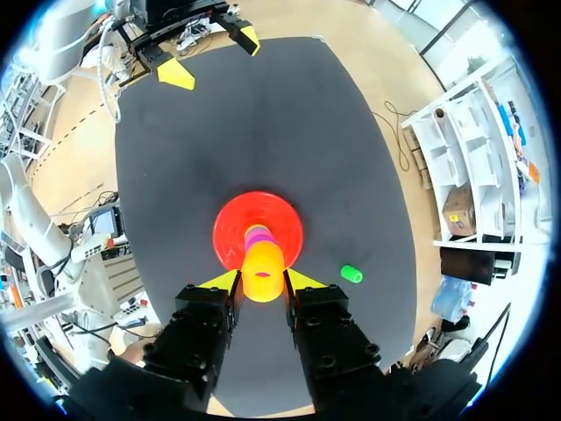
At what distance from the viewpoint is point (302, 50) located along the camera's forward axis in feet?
1.297

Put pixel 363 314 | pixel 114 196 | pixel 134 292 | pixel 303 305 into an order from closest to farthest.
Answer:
pixel 303 305 → pixel 363 314 → pixel 134 292 → pixel 114 196

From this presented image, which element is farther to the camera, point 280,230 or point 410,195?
point 410,195

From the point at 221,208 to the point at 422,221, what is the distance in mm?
1569

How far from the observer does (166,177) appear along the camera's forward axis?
35.1 centimetres

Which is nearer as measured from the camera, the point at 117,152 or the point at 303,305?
the point at 303,305

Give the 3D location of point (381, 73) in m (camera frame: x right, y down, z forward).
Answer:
(1.095, -1.282, 1.211)

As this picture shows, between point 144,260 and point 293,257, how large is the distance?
12.93 inches

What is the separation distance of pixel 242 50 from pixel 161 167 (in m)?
0.389

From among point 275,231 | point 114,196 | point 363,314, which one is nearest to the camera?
point 275,231

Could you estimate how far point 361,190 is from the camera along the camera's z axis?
0.380 meters

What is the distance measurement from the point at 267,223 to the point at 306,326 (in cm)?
26.7

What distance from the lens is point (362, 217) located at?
1.234 ft

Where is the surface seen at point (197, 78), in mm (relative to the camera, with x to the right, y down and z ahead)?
(-184, -325, 370)

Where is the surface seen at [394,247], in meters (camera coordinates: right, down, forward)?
(0.314, 0.108, 0.378)

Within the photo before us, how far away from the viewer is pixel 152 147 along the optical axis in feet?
1.155

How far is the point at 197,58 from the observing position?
373 mm

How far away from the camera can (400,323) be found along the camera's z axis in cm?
36.8

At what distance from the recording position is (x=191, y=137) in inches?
14.18

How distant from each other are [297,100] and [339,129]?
0.119 metres

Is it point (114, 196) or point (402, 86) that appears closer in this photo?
point (114, 196)

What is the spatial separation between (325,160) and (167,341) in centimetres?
39.5

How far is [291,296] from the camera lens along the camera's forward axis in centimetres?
9.4
